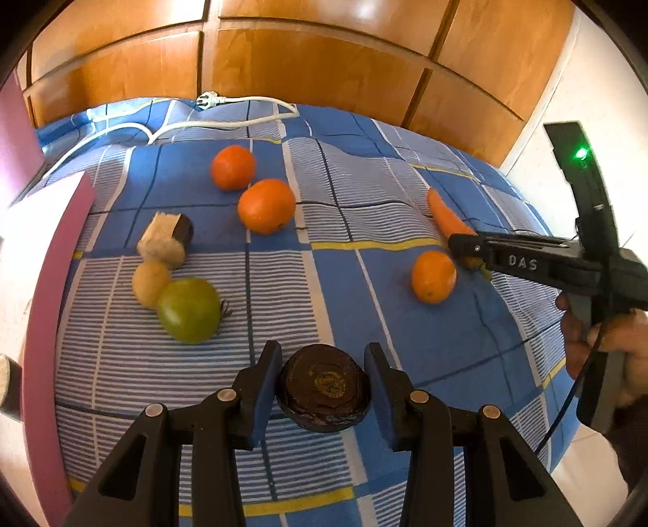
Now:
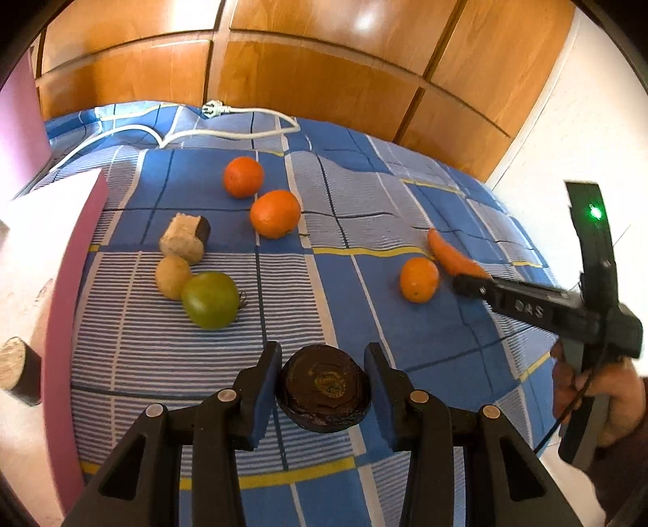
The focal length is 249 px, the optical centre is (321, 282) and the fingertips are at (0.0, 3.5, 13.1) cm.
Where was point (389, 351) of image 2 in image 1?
[396, 355]
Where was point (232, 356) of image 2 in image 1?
[215, 374]
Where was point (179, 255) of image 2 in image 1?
[158, 259]
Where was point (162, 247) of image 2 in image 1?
[140, 251]
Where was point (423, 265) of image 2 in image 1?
[438, 259]
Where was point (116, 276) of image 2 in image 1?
[98, 284]
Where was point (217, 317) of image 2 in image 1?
[195, 330]
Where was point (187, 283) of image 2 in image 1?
[163, 292]
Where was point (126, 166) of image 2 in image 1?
[114, 166]
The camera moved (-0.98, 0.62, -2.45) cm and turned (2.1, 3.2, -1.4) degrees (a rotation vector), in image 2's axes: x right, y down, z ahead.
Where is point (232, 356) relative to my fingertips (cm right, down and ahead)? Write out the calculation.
Match in image 1: (215, 374)
Lens distortion: too large to triangulate
Estimated depth ≈ 13.0 cm
Right of the camera ≈ -5.0 cm
Down from the camera ≈ 4.2 cm
Offset = (right, down, depth) − fingertips = (-5.0, 4.2, 13.0) − (0.0, 3.5, 13.1) = (-5.0, 0.7, -0.1) cm
Is that point where the fingertips would close? maybe
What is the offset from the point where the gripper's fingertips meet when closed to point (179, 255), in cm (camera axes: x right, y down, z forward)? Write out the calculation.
Match in image 1: (158, 259)
Lens distortion: too large to triangulate
Estimated depth ≈ 14.1 cm
Right of the camera ≈ -9.1 cm
Down from the camera ≈ -1.7 cm
Offset = (right, down, depth) − fingertips = (-9.1, -1.7, 14.1) − (0.0, 3.5, 13.1) = (-9.1, -5.2, 1.0) cm
Is that point where the fingertips would close? no
